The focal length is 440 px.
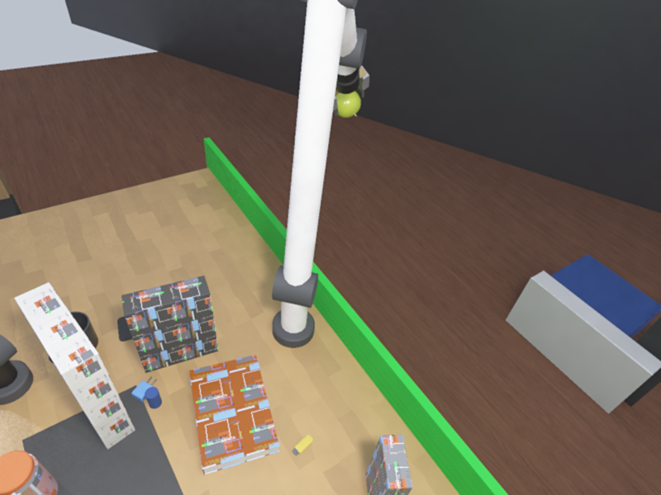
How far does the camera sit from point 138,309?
0.865 meters

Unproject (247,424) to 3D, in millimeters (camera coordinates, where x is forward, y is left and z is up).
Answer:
(907, 171, -366)

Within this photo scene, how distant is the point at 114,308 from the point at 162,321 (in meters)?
0.295

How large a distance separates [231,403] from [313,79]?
672 millimetres

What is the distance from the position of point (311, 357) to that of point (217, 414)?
0.843 ft

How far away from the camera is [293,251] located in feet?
3.014

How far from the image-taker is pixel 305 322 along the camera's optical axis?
107.6 cm

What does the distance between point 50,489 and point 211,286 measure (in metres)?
0.557

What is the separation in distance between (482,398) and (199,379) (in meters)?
1.490

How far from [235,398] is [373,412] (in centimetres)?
30.6

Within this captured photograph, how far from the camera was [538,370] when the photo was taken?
215.1cm

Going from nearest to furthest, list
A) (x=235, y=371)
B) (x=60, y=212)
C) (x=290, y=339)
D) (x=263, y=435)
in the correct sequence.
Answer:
(x=263, y=435) < (x=235, y=371) < (x=290, y=339) < (x=60, y=212)

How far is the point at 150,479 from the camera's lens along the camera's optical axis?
841mm

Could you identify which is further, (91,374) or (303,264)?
(303,264)

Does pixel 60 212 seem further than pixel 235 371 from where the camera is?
Yes

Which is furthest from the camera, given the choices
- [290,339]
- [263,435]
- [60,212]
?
[60,212]

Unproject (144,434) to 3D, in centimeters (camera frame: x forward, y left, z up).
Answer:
(90.1, 38.2, -38.4)

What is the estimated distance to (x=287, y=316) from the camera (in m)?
1.035

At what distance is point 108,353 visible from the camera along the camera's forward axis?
3.369 feet

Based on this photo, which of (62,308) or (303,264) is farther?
(303,264)

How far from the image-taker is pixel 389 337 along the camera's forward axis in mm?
2212

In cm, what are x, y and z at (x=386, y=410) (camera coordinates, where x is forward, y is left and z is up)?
(98.8, -12.5, -36.7)

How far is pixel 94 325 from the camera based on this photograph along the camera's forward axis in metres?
1.079
